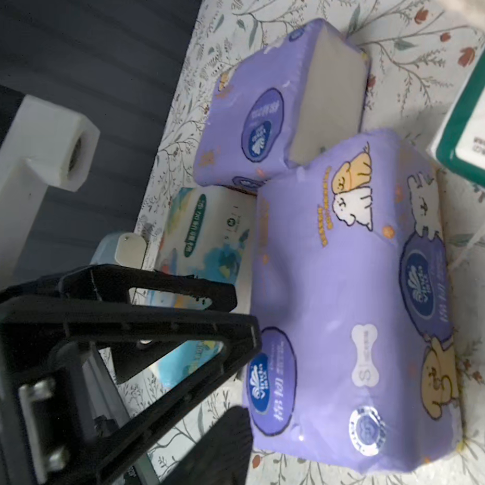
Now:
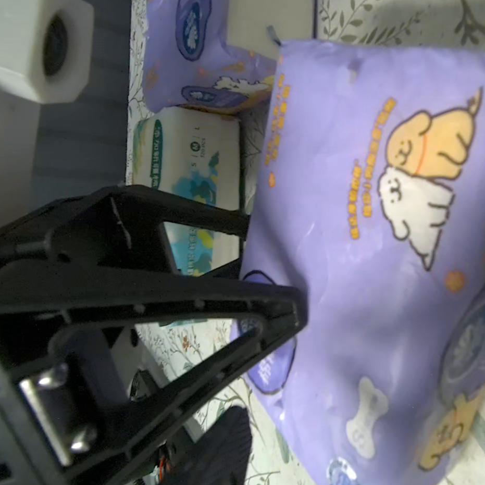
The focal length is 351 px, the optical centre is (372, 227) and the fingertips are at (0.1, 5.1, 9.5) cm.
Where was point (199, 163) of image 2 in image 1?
[231, 237]
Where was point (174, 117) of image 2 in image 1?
[218, 194]
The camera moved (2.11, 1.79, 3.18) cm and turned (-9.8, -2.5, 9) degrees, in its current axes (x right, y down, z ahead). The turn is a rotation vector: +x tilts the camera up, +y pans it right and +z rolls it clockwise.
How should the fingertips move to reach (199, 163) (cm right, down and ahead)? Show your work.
Same point in image 1: (231, 237)
Lens distortion: small
With the camera's turn undone = (231, 237) rotated by (9.8, 2.5, -9) degrees = (246, 198)
Shift in x = 246 - 199 = 47 px
Pixels from centre = 246 - 372 = -126 px
Depth = (focal length · move right - pixels from centre · move ahead) / shift = (351 · 2.11 - (-126) · 3.18) / 47 = (740.61 - (-400.68)) / 47 = 1141.29 / 47 = 24.3 cm
Right of the camera ≈ -12.0 cm
Down from the camera ≈ -4.1 cm
Offset = (right, down, depth) - fingertips = (-12.0, -4.1, 24.3) - (0.1, 5.1, 9.5) = (-12.1, -9.2, 14.8) cm
Between the fingers? no
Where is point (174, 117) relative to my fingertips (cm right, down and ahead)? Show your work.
Same point in image 1: (218, 194)
Lens distortion: small
With the camera's turn undone = (218, 194) rotated by (9.8, 2.5, -9) degrees = (224, 157)
Shift in x = 224 - 174 = 50 px
Pixels from centre = 224 - 372 = -148 px
Depth = (focal length · move right - pixels from centre · move ahead) / shift = (351 · 2.11 - (-148) · 3.18) / 50 = (740.61 - (-470.64)) / 50 = 1211.25 / 50 = 24.2 cm
Right of the camera ≈ -13.7 cm
Down from the camera ≈ -7.1 cm
Offset = (right, down, depth) - fingertips = (-13.7, -7.1, 24.2) - (0.1, 5.1, 9.5) = (-13.8, -12.2, 14.7) cm
Between the fingers? no
